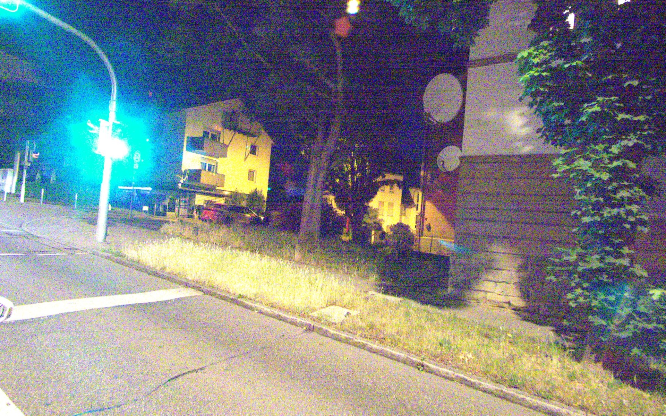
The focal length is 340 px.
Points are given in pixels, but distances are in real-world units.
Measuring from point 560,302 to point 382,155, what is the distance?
17.4 meters

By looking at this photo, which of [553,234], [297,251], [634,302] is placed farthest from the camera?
[297,251]

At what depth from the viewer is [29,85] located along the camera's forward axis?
1964 cm

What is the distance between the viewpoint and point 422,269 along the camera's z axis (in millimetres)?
10879

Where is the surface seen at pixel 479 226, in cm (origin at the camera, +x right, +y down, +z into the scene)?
(301, 18, 710)

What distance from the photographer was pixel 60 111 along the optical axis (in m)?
23.7

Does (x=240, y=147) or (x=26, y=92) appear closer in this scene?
(x=26, y=92)

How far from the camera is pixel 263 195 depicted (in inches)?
1298

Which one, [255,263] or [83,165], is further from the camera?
[83,165]

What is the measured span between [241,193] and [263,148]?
8.31 metres

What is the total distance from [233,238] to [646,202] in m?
10.6

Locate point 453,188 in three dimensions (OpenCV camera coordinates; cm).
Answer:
(698, -165, 2002)

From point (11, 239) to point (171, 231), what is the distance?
4625 millimetres

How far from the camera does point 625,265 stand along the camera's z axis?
11.6ft

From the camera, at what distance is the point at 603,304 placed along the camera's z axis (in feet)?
12.3

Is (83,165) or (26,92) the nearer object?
(26,92)

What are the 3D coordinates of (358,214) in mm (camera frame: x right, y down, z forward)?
(1618, -213, 23402)

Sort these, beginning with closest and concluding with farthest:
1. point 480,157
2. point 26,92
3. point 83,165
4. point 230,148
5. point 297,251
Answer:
point 480,157 → point 297,251 → point 26,92 → point 230,148 → point 83,165

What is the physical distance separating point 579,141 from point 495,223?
311 cm

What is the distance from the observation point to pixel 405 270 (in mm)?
10174

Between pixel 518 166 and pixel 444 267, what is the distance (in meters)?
6.43

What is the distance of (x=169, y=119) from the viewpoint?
30.4m

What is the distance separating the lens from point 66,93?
22782mm
